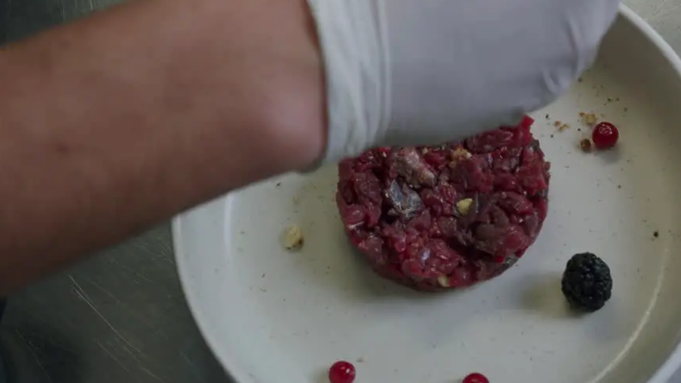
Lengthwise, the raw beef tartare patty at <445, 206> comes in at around 8.7 centimeters.
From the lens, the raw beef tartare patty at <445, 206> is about 51.9 centimeters away.
